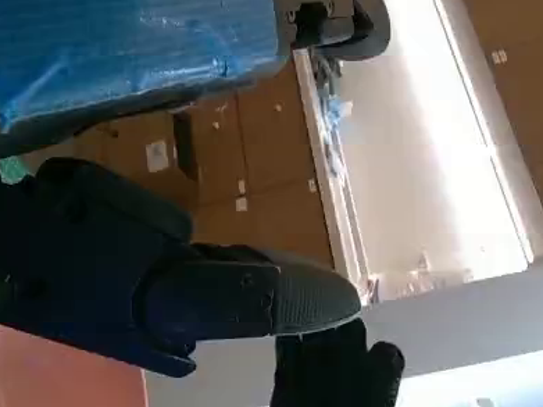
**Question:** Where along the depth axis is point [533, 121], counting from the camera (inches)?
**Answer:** 74.6

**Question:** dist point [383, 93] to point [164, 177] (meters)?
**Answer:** 1.020

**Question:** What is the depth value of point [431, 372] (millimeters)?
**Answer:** 980

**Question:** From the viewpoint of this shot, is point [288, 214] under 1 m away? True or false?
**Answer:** false

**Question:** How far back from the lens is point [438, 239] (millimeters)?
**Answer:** 1997

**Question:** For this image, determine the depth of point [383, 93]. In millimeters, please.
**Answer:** 2264

